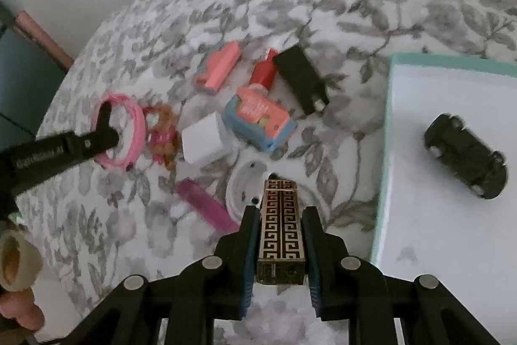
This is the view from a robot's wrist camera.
<question>Reading the image from its right edge, does the white round socket come later than the black toy car?</question>
<answer>yes</answer>
<question>Which of the black charger or the magenta bar would a right-to-left scan of the image pass over second?</question>
<answer>the magenta bar</answer>
<question>If the picture were reflected across its vertical centre line, is the black toy car then to the right or left of the red bottle at (265, 72)?</question>
<answer>left</answer>
<question>With image rows numbered from the top starting at zero, is the row number of the white round socket smaller than that of the red bottle at (265, 72)?</question>
<answer>no</answer>
<question>Using only one horizontal arrow key, which one, right or left, walks a crosshair from the magenta bar onto the black charger?</question>
<answer>right</answer>
